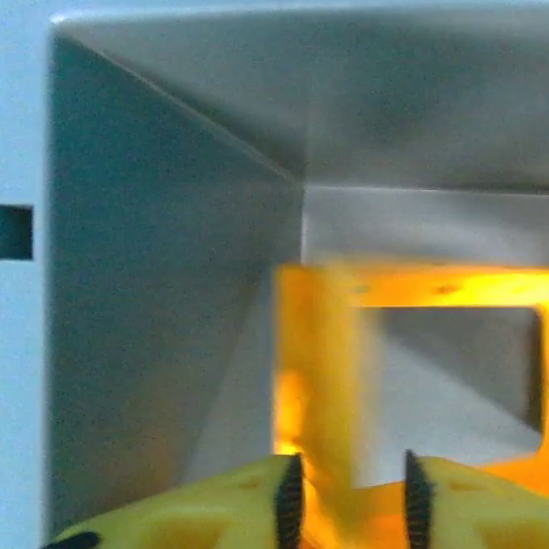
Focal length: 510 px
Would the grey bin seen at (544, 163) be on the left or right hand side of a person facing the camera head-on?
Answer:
left
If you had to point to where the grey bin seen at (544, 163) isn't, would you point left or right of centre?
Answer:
left
